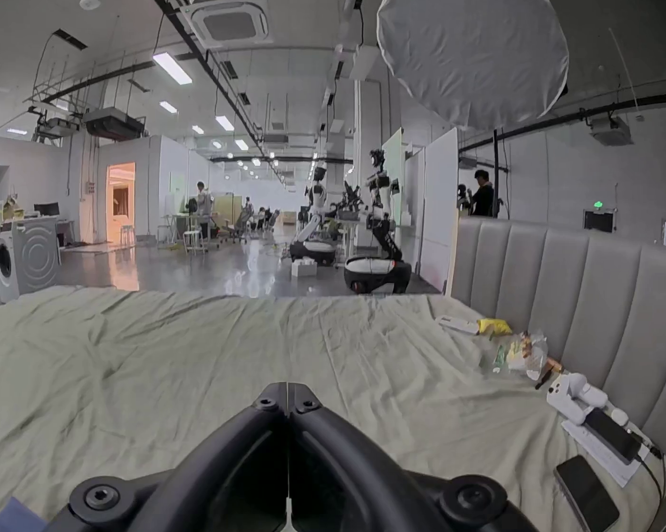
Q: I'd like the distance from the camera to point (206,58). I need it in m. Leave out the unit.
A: 3.5
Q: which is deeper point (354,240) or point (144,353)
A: point (354,240)
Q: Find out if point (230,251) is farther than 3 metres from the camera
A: Yes.
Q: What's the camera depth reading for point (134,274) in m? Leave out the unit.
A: 3.3
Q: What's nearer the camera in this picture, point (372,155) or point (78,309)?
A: point (78,309)
